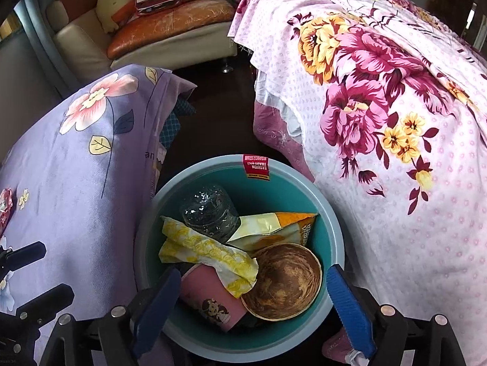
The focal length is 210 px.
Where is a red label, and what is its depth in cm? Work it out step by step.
Location: (256, 167)
Endpoints: (243, 167), (268, 167)
Apparent span = 268 - 243 = 25 px
Actual span ≈ 3.1 cm
Depth = focal length * actual span / apparent span = 210 * 3.1 / 25 = 26.0 cm
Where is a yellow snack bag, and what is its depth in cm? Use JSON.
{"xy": [274, 228], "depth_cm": 24.1}
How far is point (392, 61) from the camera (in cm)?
15.1
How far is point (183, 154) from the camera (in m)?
0.834
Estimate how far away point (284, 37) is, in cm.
26.3
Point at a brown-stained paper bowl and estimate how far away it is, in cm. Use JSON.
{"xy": [282, 281], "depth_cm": 26.8}
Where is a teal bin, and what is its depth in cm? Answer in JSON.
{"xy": [329, 232], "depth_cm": 22.2}
